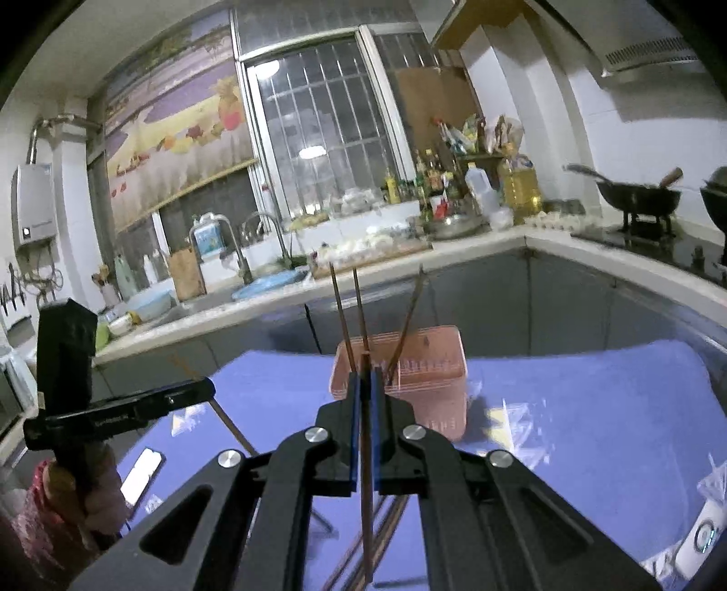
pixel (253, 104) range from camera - 44 inches
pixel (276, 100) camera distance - 48 inches
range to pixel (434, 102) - 45 inches
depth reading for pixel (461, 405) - 12 inches
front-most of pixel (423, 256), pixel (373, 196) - Pixel (423, 256)
